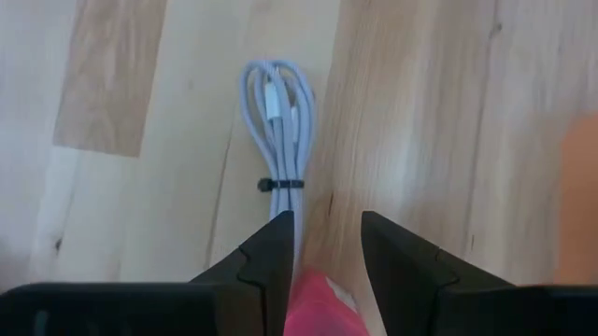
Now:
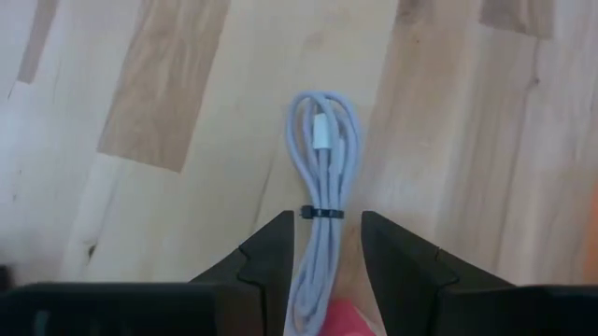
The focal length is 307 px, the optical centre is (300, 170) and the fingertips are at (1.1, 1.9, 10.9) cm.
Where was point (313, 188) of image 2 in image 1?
[270, 159]
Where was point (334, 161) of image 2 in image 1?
[287, 129]
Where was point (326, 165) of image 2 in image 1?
[280, 134]
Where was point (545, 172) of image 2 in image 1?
[513, 123]
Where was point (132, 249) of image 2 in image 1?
[98, 240]
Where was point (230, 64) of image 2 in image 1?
[178, 39]
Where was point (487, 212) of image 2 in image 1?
[455, 172]
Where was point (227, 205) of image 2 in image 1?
[188, 186]
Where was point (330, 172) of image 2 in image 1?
[284, 141]
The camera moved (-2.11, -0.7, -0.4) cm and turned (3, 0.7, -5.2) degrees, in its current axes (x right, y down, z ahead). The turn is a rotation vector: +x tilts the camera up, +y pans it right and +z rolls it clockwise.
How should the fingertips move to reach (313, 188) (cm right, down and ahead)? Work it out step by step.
Match in image 1: (270, 159)
Lens distortion: small
Without the rotation = (270, 159) rotated by (-3, -0.7, 5.2) degrees = (267, 172)
Parallax in x = 267 - 313 = -46 px
Pixels from centre = 267 - 300 = -33 px
Depth = (focal length * move right - pixels from centre * move ahead) / parallax = (307 * (-2.11) - (-33) * (-0.4)) / (-46) = (-647.77 - 13.2) / (-46) = -660.97 / (-46) = 14.4 cm
Right of the camera = (x - centre x) * depth / focal length = (313 - 300) * 14.4 / 307 = 0.6 cm
Down from the camera = (y - centre y) * depth / focal length = (188 - 170) * 14.4 / 307 = 0.8 cm
Offset = (right, down, depth) - fingertips = (0.6, 0.8, 14.4) - (1.1, 1.9, 10.9) = (-0.5, -1.1, 3.5) cm
Between the fingers? no
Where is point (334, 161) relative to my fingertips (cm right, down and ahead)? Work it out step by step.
Match in image 1: (287, 129)
Lens distortion: small
Without the rotation = (287, 129) rotated by (-3, -0.7, 5.2) degrees = (286, 144)
Parallax in x = 286 - 334 = -48 px
Pixels from centre = 286 - 300 = -14 px
Depth = (focal length * move right - pixels from centre * move ahead) / parallax = (307 * (-2.11) - (-14) * (-0.4)) / (-48) = (-647.77 - 5.6) / (-48) = -653.37 / (-48) = 13.6 cm
Right of the camera = (x - centre x) * depth / focal length = (334 - 300) * 13.6 / 307 = 1.5 cm
Down from the camera = (y - centre y) * depth / focal length = (161 - 170) * 13.6 / 307 = -0.4 cm
Offset = (right, down, depth) - fingertips = (1.5, -0.4, 13.6) - (1.1, 1.9, 10.9) = (0.4, -2.3, 2.7) cm
Between the fingers? no
